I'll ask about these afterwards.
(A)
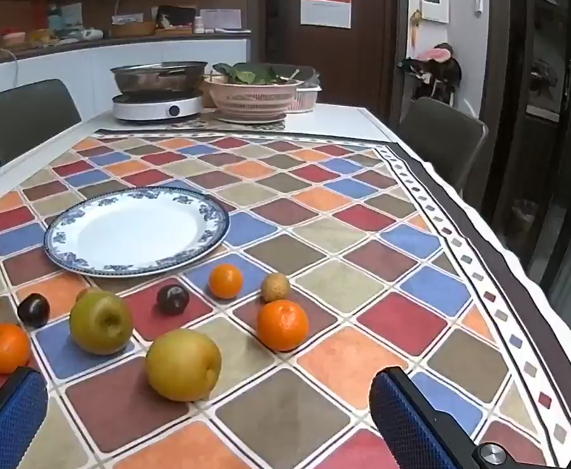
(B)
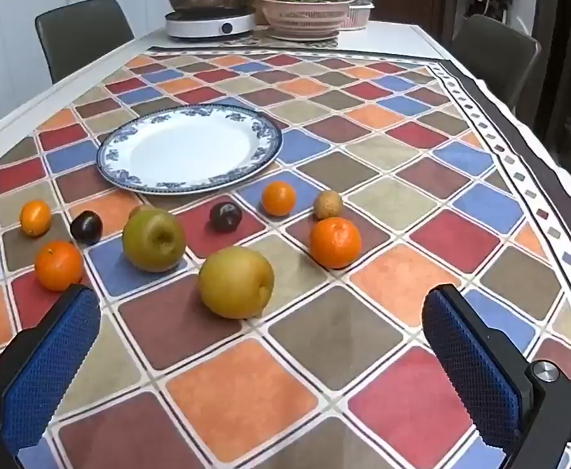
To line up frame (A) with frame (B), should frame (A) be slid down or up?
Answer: up
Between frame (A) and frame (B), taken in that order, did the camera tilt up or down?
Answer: down
